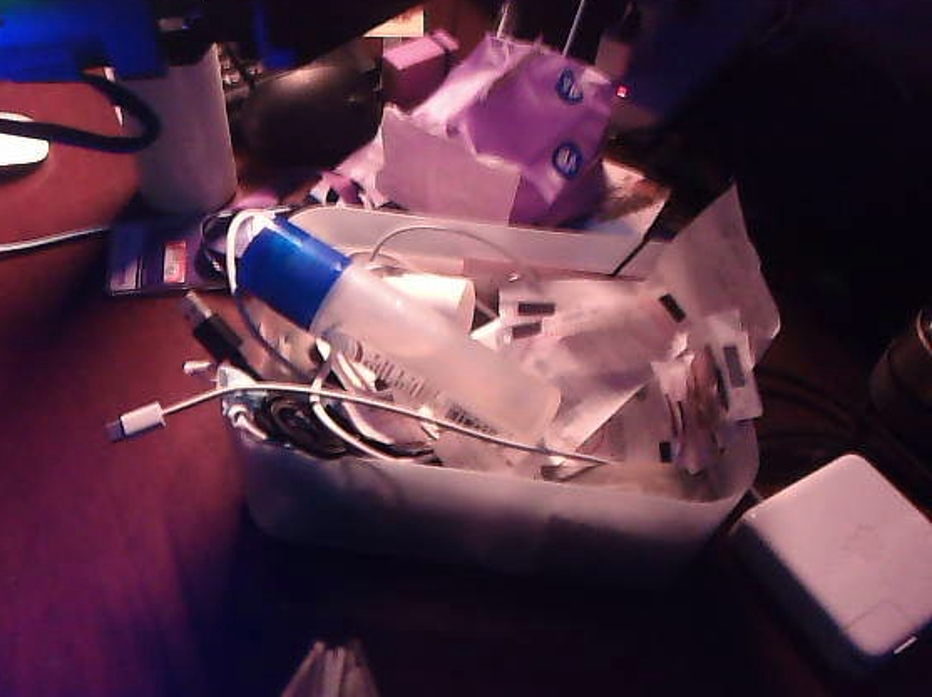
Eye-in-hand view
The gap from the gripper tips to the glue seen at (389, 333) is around 9.2 inches.
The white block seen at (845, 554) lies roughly 12.9 inches from the fingertips.
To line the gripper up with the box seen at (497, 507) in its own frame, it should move 1.7 inches right and 5.2 inches down.
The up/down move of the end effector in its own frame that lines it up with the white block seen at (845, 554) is 6.8 inches down.
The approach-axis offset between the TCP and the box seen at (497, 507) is 6.8 inches.
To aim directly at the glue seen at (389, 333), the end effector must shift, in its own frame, down.
